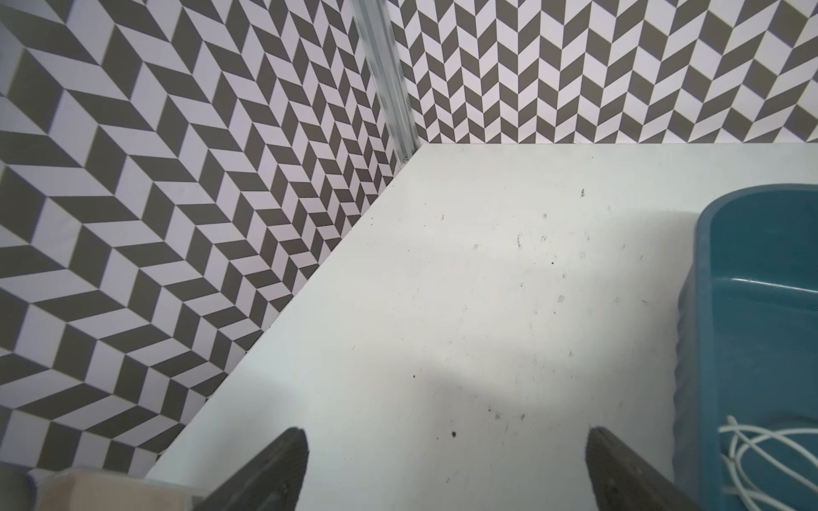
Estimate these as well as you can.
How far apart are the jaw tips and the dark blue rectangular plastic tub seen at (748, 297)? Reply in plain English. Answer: Something like 0.268 m.
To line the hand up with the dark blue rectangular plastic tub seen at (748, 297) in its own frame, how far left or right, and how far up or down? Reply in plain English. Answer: It's 0.239 m right and 0.023 m down.
